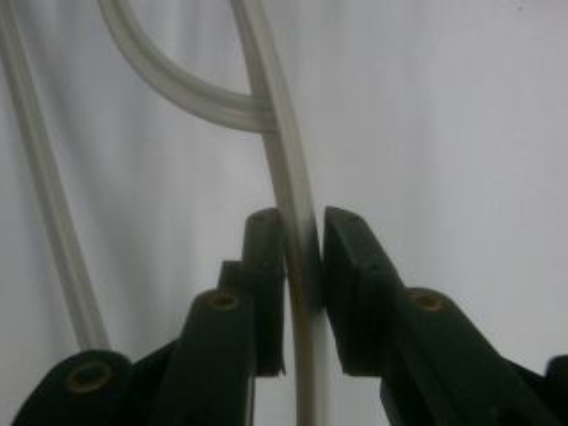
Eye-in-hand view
What is the distance between point column 75, row 157 and the bar seen at column 281, row 134, measured point to point? Report lengths in millimetres.
Answer:
116 mm.
Point column 13, row 141 vs the bar seen at column 281, row 134: is the first one farther from the camera? (Y/N)
Answer:
Y.
Which is further off, point column 304, row 249 or point column 75, row 157?
Answer:
Point column 75, row 157.
Between point column 149, row 185 and point column 446, row 36, which is nearer the lens?
Answer:
Point column 149, row 185.
How much distance separates the camera from point column 552, row 78? Report lengths in millimetres.
Answer:
292 mm.
So how far away from us is point column 59, row 153 in this picture? Report lengths in millimetres.
Answer:
160 mm.
